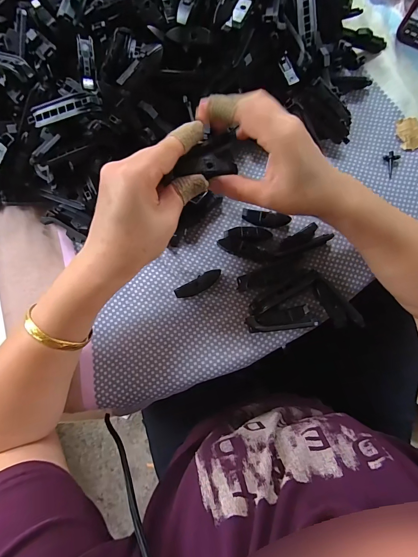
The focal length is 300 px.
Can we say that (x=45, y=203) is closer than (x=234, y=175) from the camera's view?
No

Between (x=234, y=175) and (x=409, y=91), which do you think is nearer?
(x=234, y=175)

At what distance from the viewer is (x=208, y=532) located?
0.213 meters

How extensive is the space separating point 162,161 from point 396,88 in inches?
13.01

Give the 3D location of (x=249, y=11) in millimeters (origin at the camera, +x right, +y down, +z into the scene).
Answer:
(37, -243, 263)

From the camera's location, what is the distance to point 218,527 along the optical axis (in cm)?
21.5

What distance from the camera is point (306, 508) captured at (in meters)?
0.218

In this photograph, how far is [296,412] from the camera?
1.245 feet

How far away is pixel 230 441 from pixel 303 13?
45.1 cm

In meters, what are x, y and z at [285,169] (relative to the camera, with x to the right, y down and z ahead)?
(0.059, -0.084, 0.228)

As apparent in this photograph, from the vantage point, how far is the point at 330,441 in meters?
0.274

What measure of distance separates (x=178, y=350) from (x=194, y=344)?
1.7cm

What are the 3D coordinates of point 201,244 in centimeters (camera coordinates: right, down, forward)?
(-0.8, -3.8, 32.9)

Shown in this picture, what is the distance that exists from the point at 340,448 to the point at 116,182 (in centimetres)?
28.2

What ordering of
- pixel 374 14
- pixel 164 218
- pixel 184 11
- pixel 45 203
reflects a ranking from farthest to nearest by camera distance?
pixel 374 14 > pixel 45 203 > pixel 184 11 > pixel 164 218

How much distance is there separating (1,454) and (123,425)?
0.912 metres

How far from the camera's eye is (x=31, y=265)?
32.4 centimetres

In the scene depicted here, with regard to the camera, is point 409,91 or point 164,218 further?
point 409,91

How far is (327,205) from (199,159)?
11.0 centimetres

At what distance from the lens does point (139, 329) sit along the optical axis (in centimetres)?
31.4

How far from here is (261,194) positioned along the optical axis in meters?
0.237

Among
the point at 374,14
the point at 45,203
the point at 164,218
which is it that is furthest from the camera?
the point at 374,14

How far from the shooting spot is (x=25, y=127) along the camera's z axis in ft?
0.974
